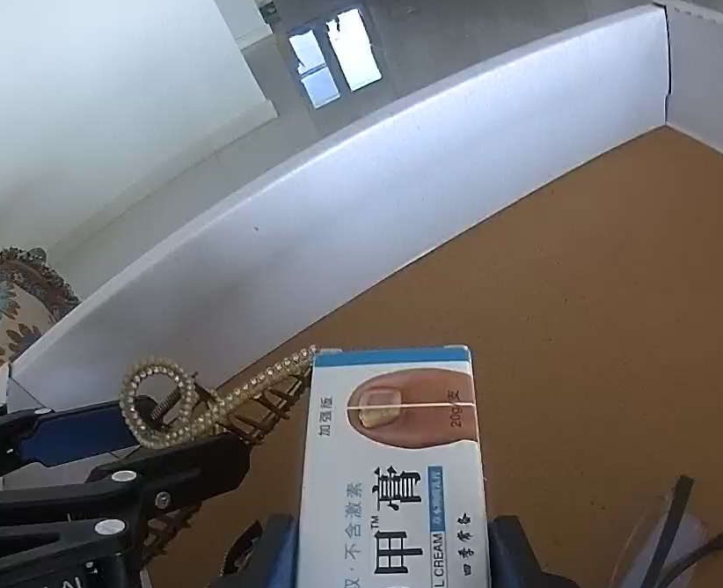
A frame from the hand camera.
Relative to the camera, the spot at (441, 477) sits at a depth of 112 millimeters.
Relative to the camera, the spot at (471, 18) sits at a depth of 2194 millimeters.
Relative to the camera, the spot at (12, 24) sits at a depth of 1313 millimeters.
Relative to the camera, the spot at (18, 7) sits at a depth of 1294 millimeters.
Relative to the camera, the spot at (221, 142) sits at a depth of 1884 millimeters.
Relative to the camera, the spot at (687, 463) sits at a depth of 186 millimeters.
